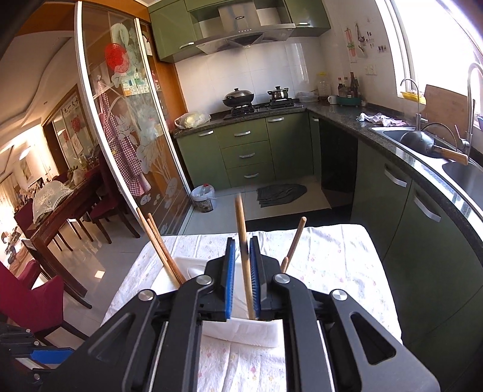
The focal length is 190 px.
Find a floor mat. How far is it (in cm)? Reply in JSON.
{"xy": [281, 194], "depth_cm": 181.5}
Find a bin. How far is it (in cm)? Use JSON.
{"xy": [204, 197], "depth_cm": 178.3}
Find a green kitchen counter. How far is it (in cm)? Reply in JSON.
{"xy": [387, 146], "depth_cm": 50.5}
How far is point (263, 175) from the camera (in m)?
1.89
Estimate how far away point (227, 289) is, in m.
0.07
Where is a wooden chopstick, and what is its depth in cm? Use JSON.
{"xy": [242, 235], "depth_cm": 12.3}
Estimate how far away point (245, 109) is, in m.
1.72
